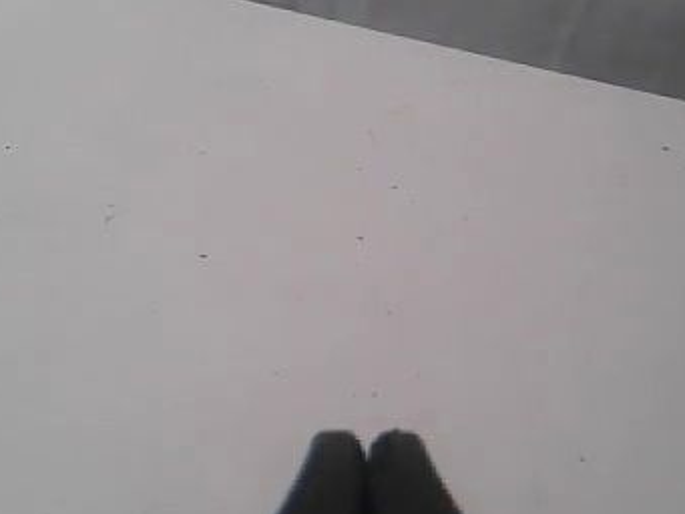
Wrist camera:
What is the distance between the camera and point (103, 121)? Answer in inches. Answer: 22.2 in.
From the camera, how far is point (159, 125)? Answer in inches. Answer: 22.4 in.
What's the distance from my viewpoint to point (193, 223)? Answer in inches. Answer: 19.4 in.
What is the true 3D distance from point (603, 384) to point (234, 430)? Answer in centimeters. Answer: 16.0 cm.
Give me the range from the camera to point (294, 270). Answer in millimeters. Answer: 469 mm.
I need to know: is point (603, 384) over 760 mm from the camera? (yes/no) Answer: No.
